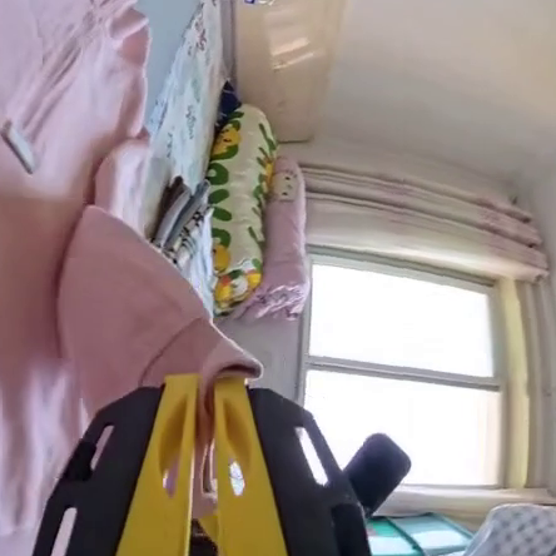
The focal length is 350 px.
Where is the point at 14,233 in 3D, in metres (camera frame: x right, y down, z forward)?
(-0.186, -0.044, 0.211)

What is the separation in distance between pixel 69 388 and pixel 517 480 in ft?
8.45

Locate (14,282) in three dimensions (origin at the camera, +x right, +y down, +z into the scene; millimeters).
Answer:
(-187, -7, 209)

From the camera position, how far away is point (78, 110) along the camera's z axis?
0.31 metres

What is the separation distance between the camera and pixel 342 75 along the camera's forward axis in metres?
1.99

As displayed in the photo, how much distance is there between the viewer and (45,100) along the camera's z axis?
0.820 ft

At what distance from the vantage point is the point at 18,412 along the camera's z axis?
19.5cm

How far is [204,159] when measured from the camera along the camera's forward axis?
1.31m

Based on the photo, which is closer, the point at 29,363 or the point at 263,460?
the point at 263,460

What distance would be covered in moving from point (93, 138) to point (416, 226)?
2.07 m

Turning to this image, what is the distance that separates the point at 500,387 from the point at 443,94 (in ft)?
6.21

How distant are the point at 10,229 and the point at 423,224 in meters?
2.24

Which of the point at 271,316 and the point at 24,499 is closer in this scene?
the point at 24,499

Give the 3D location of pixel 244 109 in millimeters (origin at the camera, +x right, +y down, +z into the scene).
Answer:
(-128, -813, 1631)

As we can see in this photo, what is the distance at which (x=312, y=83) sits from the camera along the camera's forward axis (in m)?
1.99

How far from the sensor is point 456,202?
226.1 centimetres

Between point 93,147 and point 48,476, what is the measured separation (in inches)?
13.51

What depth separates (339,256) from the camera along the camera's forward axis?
2.29 meters

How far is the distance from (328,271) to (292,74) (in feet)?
3.96

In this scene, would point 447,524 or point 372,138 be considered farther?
point 372,138

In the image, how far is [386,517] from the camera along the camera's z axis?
1384mm

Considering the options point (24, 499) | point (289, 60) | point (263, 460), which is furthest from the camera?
point (289, 60)

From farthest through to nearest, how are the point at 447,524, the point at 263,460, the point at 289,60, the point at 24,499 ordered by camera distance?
1. the point at 289,60
2. the point at 447,524
3. the point at 24,499
4. the point at 263,460
